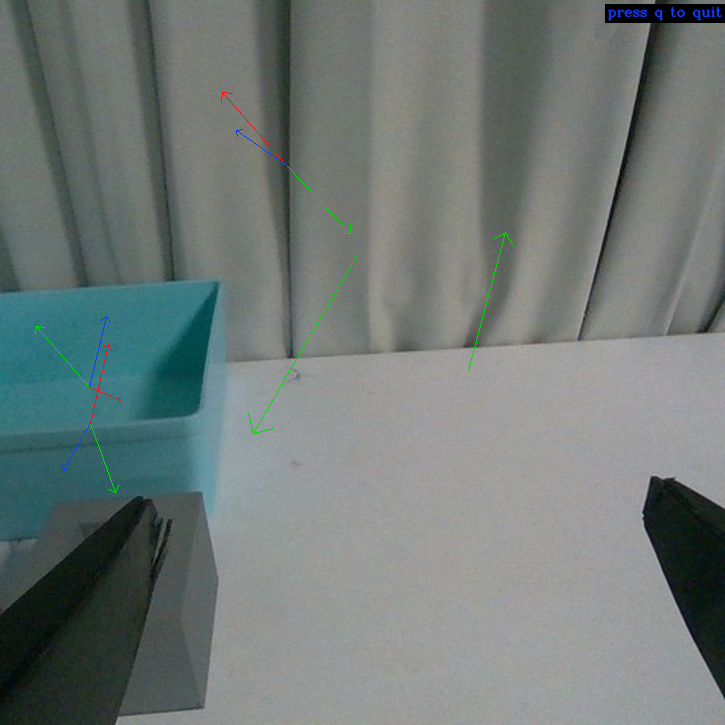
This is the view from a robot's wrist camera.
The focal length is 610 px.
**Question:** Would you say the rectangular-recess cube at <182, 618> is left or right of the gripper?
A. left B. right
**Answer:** A

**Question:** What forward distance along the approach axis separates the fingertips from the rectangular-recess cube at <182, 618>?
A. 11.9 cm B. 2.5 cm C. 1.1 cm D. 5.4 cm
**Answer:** A

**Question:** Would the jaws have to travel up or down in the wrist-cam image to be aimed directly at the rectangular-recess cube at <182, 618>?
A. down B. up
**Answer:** A

